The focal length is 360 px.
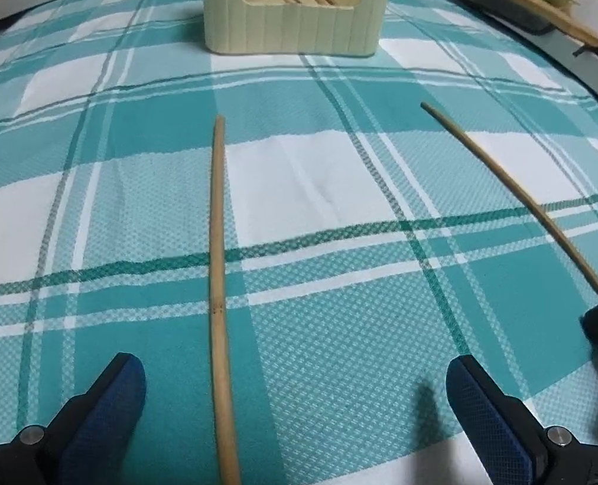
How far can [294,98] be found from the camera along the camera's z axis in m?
0.234

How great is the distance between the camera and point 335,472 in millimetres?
99

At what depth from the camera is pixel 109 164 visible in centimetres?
18.1

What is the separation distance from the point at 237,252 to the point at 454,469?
12.0 centimetres

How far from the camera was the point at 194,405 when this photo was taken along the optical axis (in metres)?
0.110

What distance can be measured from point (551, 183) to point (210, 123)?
23.4 cm

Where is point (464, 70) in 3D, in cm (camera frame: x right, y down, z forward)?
(16.7, -17.5, 31.2)

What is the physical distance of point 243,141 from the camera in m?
0.199

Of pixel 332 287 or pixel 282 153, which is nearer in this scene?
pixel 332 287

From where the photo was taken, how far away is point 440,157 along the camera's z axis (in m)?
0.208

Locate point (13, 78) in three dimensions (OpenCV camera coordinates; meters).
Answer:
(-0.292, -0.173, 0.261)

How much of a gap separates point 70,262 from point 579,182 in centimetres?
33.4

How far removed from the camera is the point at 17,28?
0.392m

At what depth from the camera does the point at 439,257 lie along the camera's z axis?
0.159m

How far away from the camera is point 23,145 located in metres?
0.191

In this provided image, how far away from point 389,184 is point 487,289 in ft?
0.243

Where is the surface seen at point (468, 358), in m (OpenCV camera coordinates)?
(0.053, 0.036, 0.101)

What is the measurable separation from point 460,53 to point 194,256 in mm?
370

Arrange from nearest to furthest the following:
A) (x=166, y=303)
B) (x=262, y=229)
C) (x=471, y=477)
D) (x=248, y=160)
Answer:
(x=471, y=477) → (x=166, y=303) → (x=262, y=229) → (x=248, y=160)

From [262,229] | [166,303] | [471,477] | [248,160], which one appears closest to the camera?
[471,477]

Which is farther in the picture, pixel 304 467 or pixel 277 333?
pixel 277 333

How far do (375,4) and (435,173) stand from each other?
172mm

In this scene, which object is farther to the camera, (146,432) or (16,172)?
(16,172)
